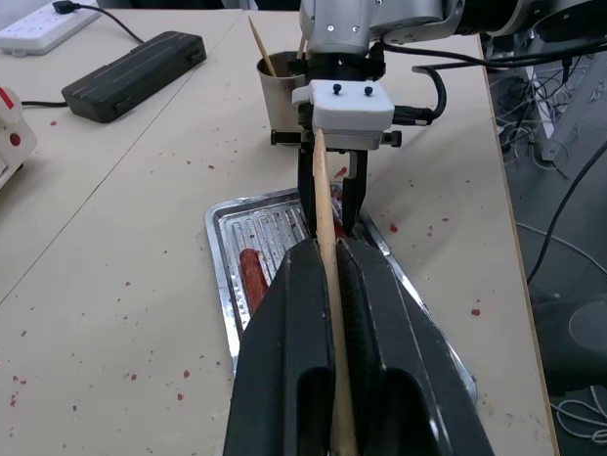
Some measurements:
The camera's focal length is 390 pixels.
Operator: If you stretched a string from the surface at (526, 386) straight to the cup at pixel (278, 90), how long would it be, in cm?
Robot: 30.3
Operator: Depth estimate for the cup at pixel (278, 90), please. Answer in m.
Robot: 0.361
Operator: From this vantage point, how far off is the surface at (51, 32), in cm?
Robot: 63.8
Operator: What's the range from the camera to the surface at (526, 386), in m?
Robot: 0.223
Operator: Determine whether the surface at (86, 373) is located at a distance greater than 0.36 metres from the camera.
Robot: No
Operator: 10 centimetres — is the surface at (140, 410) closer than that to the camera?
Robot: No
